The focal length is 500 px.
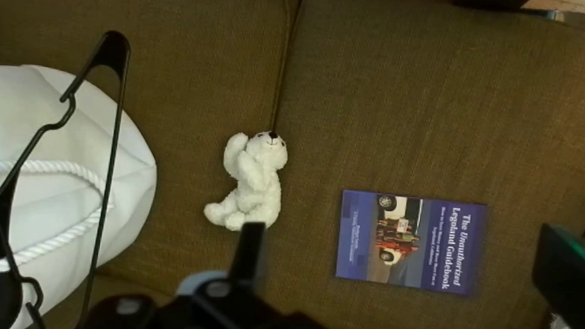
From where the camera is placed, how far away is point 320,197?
0.85 m

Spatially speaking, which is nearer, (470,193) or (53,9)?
(470,193)

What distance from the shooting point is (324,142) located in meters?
0.83

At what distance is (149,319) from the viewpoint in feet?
0.34

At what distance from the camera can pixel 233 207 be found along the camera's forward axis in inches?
33.38

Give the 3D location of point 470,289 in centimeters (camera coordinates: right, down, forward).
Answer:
(29.3, 20.7, 81.2)

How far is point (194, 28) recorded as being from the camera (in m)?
0.84

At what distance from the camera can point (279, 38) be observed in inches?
32.05

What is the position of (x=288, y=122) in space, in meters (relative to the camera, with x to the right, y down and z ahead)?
(-0.006, -0.069, 0.841)

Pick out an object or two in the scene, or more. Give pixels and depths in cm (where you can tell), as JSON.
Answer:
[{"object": "white hamper", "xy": [38, 212], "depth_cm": 61.9}, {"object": "dark hanger", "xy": [110, 142]}]

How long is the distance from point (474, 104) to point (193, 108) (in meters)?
0.46

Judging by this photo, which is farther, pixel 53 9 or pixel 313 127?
pixel 53 9

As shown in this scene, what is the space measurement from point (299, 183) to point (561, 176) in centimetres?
41.0

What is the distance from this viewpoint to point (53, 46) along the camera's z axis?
0.91 meters

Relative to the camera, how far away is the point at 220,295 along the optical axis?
0.11m

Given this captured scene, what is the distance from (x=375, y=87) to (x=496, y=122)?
0.19m

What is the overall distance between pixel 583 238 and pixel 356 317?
388 mm

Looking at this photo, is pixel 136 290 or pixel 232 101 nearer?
pixel 232 101
